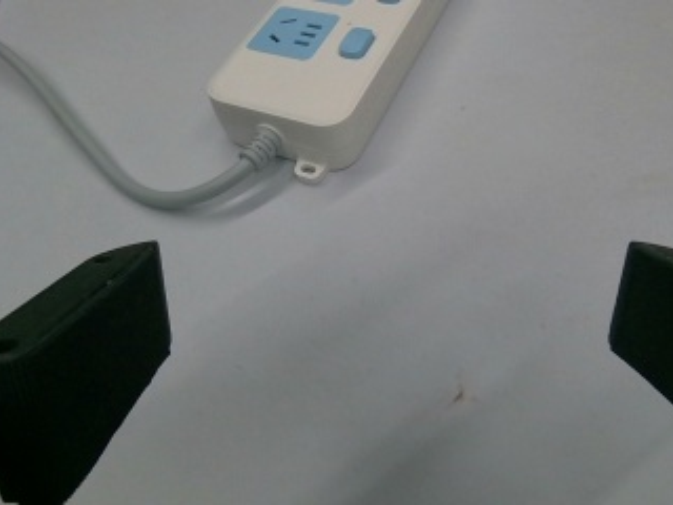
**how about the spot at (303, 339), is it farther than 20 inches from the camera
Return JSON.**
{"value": false}

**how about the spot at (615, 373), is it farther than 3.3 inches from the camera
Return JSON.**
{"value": true}

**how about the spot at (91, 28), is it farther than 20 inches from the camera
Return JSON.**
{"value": false}

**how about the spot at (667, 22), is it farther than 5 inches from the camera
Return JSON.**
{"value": true}

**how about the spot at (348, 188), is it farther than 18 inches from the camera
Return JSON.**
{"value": false}

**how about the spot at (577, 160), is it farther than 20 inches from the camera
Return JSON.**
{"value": false}

